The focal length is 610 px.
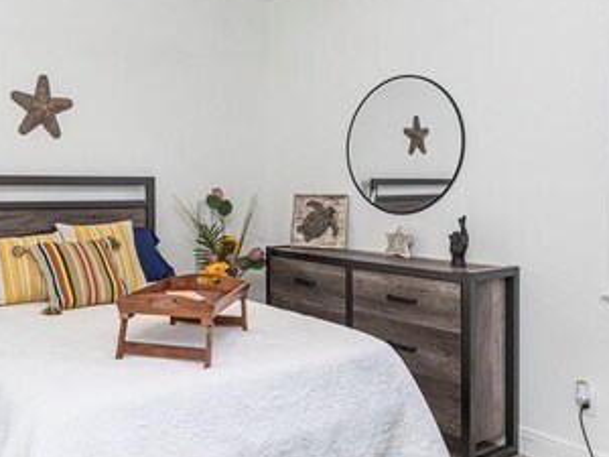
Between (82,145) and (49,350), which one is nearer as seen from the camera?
(49,350)

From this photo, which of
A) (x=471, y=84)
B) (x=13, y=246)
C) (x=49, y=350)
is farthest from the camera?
(x=471, y=84)

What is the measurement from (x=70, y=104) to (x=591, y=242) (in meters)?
2.85

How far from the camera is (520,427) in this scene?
341cm

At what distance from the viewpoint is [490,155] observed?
3.44 meters

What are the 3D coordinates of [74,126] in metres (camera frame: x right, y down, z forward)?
(-1.45, -0.64, 3.63)

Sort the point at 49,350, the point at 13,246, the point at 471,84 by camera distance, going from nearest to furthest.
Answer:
the point at 49,350, the point at 13,246, the point at 471,84

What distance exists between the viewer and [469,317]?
10.1 ft

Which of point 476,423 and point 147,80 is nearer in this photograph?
point 476,423

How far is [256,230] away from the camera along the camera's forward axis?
4.73 m

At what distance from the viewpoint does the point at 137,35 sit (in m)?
3.93

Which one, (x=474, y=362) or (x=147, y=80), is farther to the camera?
(x=147, y=80)

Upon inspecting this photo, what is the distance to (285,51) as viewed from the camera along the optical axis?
181 inches

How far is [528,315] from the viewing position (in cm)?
334

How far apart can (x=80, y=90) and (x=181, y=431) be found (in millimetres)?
2614

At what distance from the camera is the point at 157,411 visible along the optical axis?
5.63ft

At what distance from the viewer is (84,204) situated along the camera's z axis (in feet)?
11.9

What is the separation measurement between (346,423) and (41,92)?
2.58 m

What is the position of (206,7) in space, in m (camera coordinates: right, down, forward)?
(-0.72, -1.60, 4.31)

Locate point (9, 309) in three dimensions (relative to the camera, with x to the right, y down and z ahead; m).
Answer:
(-1.39, 0.39, 2.72)

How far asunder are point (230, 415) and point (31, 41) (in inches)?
106

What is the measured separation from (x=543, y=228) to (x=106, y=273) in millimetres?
2138

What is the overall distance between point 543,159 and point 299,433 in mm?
1934
